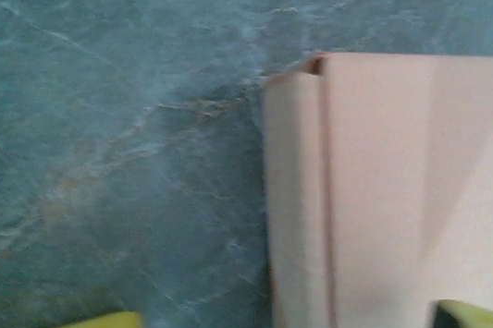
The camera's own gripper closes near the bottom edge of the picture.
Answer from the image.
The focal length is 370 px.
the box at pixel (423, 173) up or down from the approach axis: up
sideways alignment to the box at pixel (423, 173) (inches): right 1.5
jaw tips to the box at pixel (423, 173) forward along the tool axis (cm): 2.1
